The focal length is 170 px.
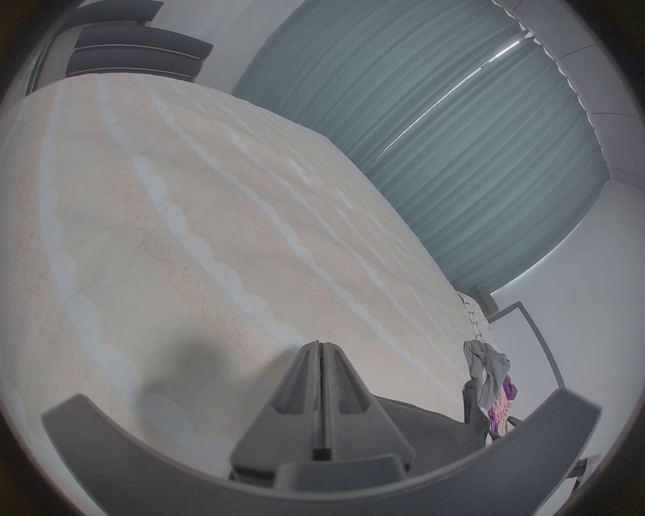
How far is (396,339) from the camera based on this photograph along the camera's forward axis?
198 millimetres

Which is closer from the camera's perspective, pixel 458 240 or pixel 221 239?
pixel 221 239

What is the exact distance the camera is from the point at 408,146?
1149 millimetres

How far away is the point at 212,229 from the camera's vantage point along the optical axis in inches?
4.52

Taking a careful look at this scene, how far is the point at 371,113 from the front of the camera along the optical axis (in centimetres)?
113.5

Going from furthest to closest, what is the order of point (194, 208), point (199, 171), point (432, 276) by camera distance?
point (432, 276)
point (199, 171)
point (194, 208)

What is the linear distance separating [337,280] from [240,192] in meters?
0.134

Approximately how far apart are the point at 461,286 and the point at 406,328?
5.963 ft

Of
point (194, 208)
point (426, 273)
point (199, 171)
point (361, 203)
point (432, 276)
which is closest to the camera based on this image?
point (194, 208)

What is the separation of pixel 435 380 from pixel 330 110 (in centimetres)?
179.4

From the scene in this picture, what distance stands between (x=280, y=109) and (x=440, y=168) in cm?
156.3

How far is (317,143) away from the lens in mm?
672

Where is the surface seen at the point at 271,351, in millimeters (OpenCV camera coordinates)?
(-30, 57, 97)

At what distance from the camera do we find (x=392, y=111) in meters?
1.072

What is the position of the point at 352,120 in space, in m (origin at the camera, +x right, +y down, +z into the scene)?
(0.262, -1.144, 1.209)

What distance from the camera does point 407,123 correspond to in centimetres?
107.7

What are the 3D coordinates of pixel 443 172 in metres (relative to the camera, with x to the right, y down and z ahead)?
(0.974, -0.685, 1.131)

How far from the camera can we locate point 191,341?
0.231ft

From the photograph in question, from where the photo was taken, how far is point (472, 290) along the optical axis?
147.1 centimetres

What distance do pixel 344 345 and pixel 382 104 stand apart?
1680 mm

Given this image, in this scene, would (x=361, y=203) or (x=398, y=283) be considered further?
(x=361, y=203)

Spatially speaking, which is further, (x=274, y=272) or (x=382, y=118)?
(x=382, y=118)

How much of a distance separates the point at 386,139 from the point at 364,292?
4.828 feet
